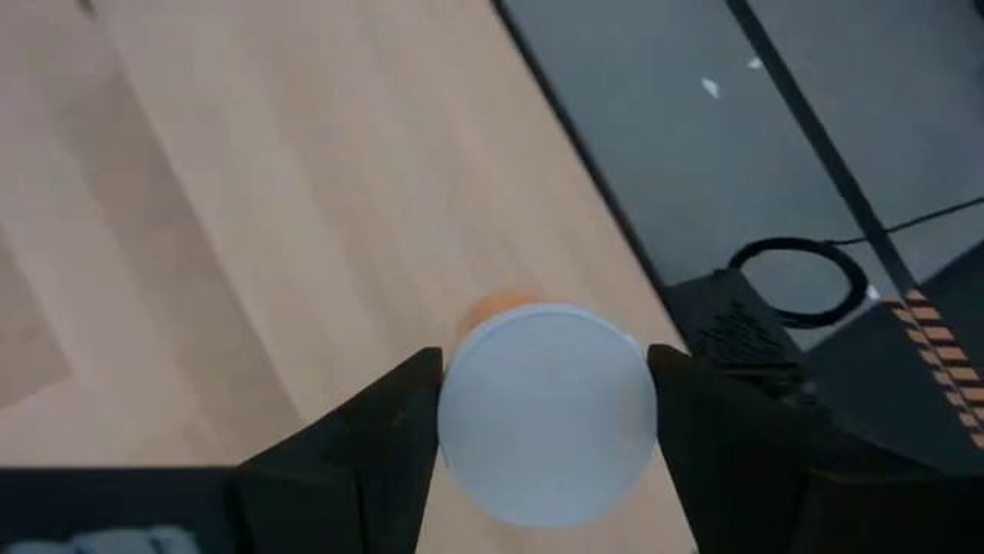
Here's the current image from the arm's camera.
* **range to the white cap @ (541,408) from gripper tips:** 0.5in
